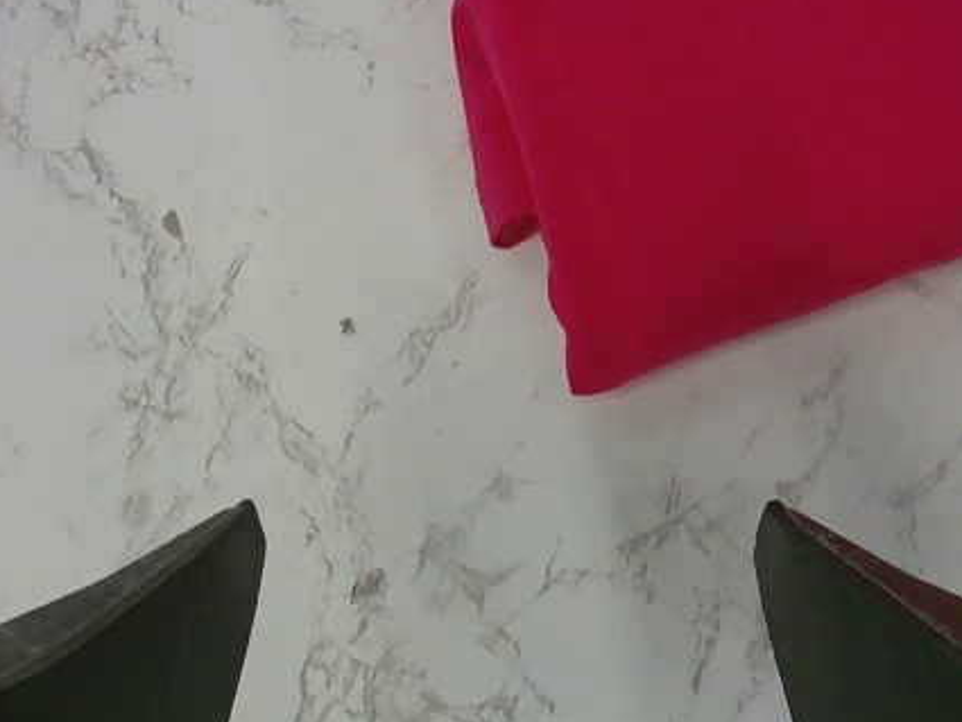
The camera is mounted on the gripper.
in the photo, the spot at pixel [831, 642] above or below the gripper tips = below
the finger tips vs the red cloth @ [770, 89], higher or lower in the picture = lower
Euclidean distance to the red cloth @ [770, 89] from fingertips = 136 millimetres
